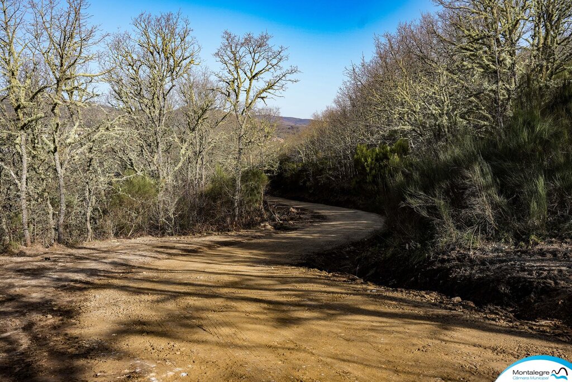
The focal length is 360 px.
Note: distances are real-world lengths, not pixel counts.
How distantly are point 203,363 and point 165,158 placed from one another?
17.2 metres

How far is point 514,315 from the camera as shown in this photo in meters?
4.43

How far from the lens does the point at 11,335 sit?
4.09 m

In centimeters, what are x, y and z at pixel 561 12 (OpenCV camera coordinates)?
(815, -528, 1056)

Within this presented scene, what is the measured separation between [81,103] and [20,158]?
2.75 metres

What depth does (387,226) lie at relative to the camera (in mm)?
9609

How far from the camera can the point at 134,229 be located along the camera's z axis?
15102 mm

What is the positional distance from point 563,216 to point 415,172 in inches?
133

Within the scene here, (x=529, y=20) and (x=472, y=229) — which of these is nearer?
(x=472, y=229)

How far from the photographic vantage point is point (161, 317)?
461cm

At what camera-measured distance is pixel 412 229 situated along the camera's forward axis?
7.75 metres

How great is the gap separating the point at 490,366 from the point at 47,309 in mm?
5404

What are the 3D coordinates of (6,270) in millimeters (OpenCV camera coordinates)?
(-5269, 1505, 6719)

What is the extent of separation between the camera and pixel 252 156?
24641 mm

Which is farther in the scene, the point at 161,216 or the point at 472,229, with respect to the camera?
the point at 161,216

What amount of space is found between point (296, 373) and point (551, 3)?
12.8 metres

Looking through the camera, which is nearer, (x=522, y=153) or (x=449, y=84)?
(x=522, y=153)

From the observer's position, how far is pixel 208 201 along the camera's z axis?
1875 centimetres

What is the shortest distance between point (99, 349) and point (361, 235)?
30.4ft

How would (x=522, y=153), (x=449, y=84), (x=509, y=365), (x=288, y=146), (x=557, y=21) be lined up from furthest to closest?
(x=288, y=146), (x=449, y=84), (x=557, y=21), (x=522, y=153), (x=509, y=365)

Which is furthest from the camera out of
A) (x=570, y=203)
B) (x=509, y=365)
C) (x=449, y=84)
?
(x=449, y=84)

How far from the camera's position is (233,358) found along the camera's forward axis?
350cm

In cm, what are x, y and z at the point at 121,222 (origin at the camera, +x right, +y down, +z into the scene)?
(-679, 129, 1471)
